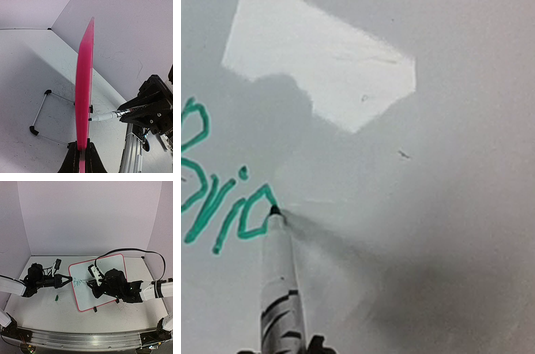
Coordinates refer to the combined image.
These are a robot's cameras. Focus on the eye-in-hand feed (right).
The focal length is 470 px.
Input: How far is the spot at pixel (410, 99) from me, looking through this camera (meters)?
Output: 0.120 m.
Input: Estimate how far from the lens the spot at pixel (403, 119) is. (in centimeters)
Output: 12.1 cm.
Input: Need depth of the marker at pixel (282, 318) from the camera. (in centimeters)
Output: 10.3 cm.
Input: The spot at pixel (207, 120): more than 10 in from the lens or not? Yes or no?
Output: No.
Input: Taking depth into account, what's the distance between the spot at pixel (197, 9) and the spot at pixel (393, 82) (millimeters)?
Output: 60 mm.
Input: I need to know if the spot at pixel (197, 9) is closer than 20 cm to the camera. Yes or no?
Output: Yes.
